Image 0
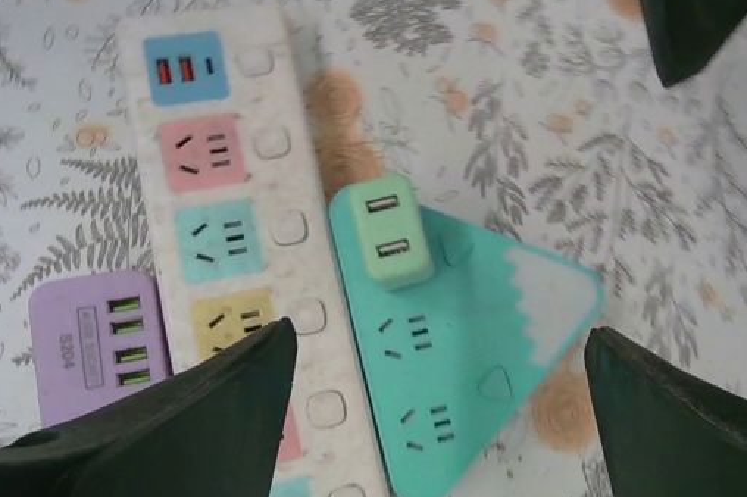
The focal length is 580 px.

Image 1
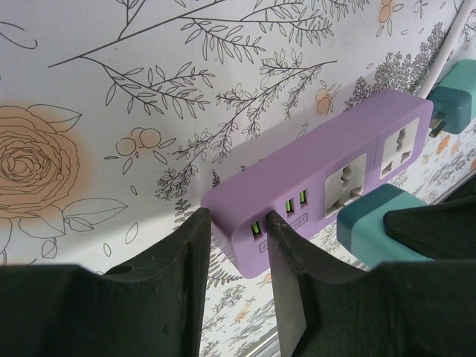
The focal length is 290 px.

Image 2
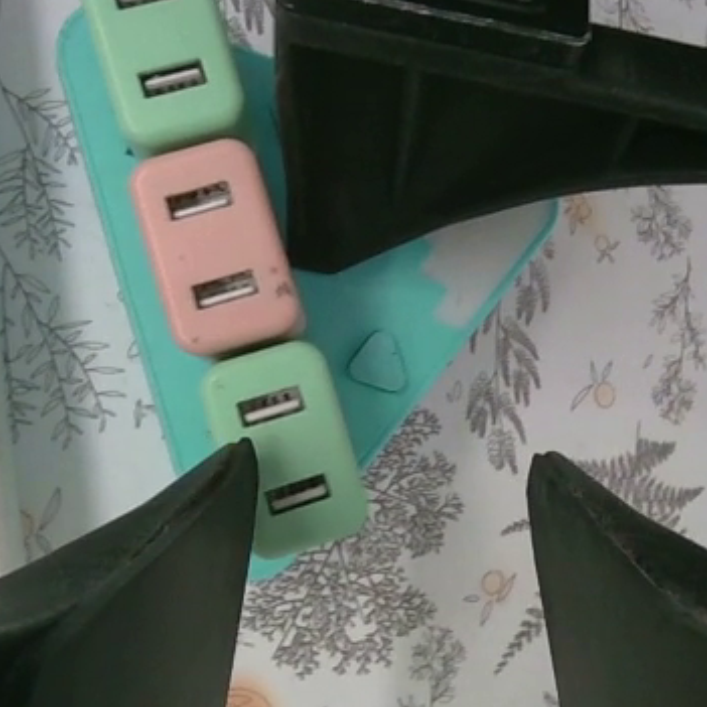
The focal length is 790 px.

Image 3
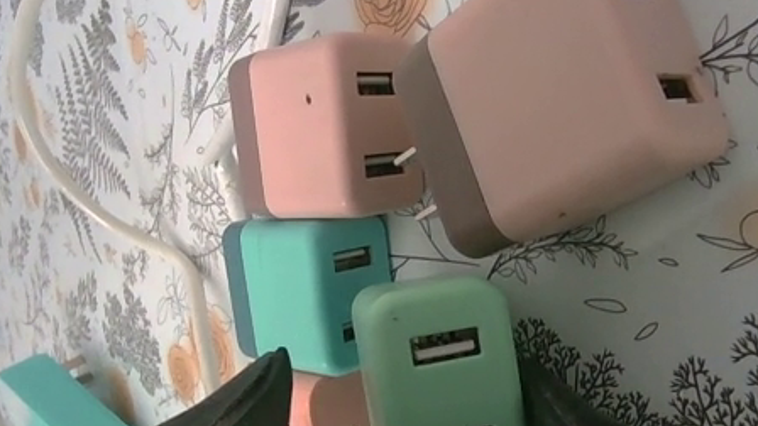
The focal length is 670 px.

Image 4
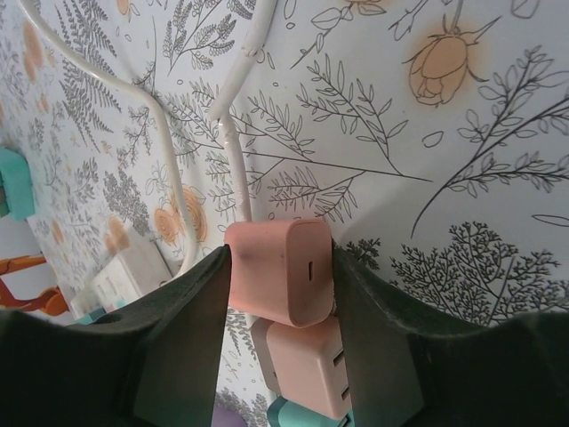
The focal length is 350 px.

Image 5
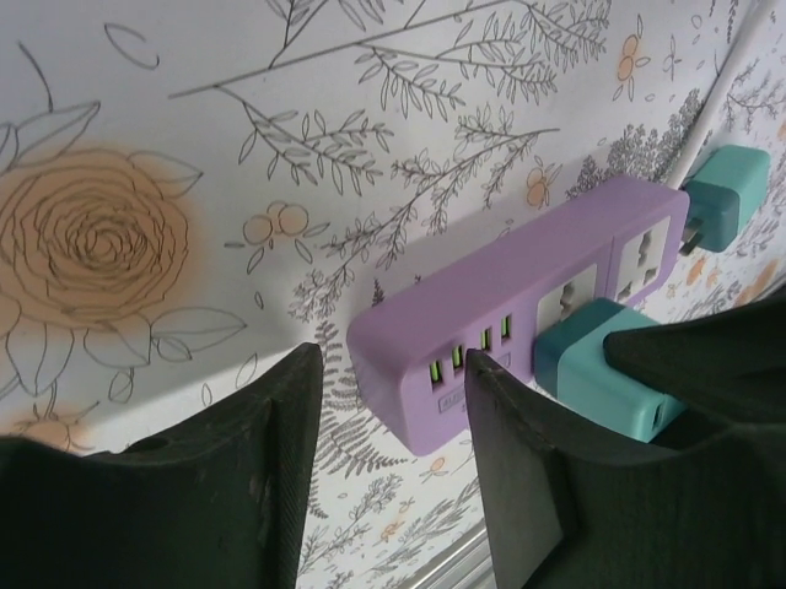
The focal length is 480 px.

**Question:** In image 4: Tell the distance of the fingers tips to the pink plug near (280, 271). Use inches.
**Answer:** Estimated at 0.6 inches.

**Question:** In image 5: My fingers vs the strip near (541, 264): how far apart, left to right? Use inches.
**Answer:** About 2.1 inches to the right, I think.

